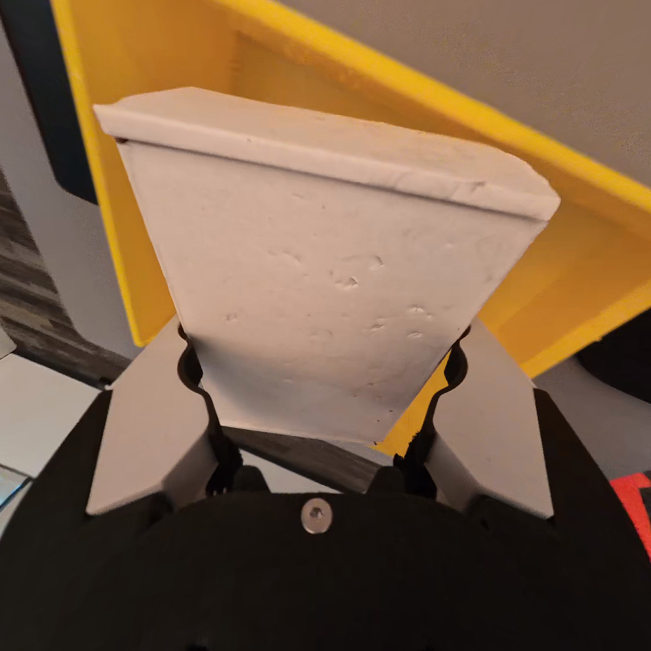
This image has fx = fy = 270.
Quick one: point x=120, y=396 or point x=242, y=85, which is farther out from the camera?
Point x=242, y=85
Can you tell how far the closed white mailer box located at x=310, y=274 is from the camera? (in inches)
3.3 in
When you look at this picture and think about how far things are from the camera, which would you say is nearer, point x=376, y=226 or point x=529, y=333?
Point x=376, y=226
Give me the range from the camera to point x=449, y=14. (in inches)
5.4 in
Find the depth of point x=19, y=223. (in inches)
54.0 in
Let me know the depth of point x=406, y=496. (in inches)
2.0 in
